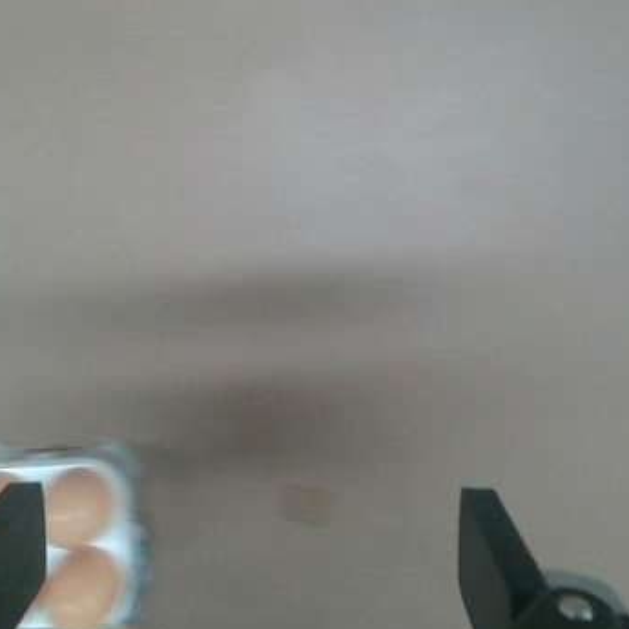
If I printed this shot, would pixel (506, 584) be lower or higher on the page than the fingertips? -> lower
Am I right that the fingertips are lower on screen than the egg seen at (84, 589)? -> no
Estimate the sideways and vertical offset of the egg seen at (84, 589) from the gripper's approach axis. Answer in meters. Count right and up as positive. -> (-0.105, -0.146)
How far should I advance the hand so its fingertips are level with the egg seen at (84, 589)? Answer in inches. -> 7.6
